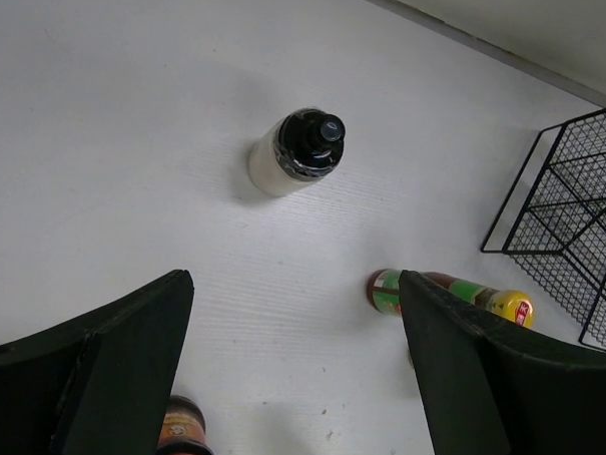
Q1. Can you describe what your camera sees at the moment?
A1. Between two dark gripper fingers I see a pale surface with a black-topped whitish bottle, a yellow-capped bottle with a green label, part of a dark and orange-brown item at the bottom edge, and a black wire basket on the right.

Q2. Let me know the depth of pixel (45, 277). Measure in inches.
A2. Roughly 13.5 inches

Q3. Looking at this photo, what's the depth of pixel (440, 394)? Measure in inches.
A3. Roughly 4.0 inches

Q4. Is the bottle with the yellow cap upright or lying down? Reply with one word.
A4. Lying

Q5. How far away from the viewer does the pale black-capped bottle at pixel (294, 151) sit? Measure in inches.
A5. Roughly 12.5 inches

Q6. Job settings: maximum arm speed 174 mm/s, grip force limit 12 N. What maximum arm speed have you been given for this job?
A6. 174 mm/s

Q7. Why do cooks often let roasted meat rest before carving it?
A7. Resting helps the meat hold on to its juices when it is cut.

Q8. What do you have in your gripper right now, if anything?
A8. My gripper is open and doesn't appear to be holding anything.

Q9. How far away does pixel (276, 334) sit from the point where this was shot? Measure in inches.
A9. Roughly 16.3 inches

